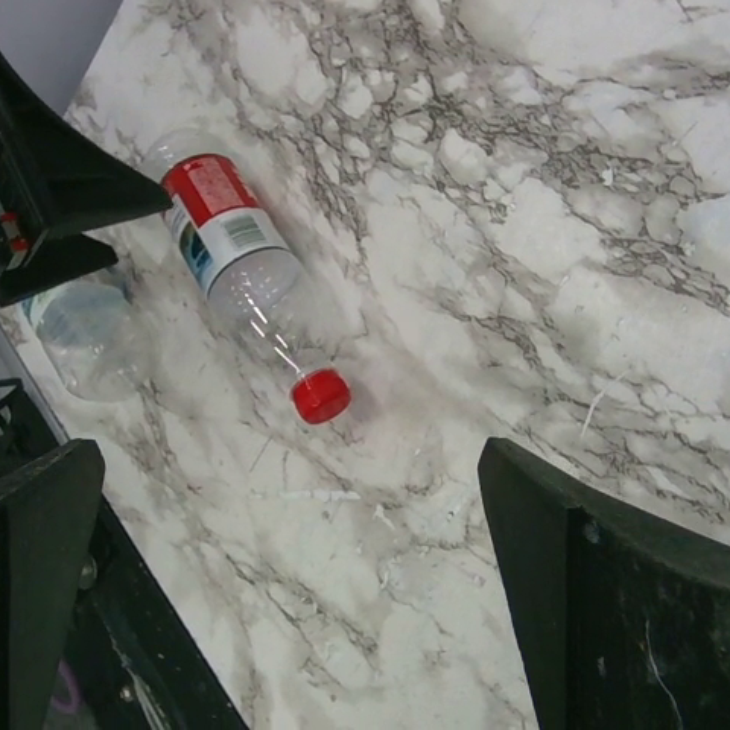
**Question:** If rows were numbered upward starting from the bottom edge, which of the bottle at (247, 269) or the red cap at (323, 396) would be in a lower-numbered row?
[A] the bottle
[B] the red cap
**Answer:** B

**Question:** Which is safer from a crop that removes the bottom part of the photo, the red cap at (323, 396) or the bottle at (247, 269)?
[A] the red cap
[B] the bottle
**Answer:** B

**Question:** Would pulling the bottle at (247, 269) to the right bring it closer to the centre of the photo?
[A] yes
[B] no
**Answer:** A

